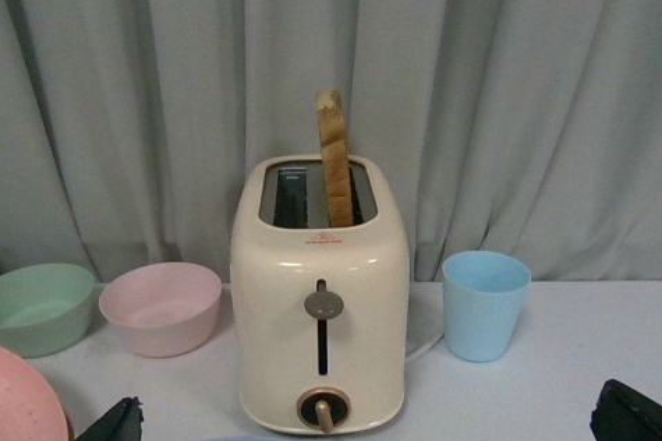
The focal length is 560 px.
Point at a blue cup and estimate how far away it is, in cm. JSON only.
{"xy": [477, 335], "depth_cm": 48.6}
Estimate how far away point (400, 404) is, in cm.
43.2
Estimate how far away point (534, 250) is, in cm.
58.7
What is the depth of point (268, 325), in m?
0.38
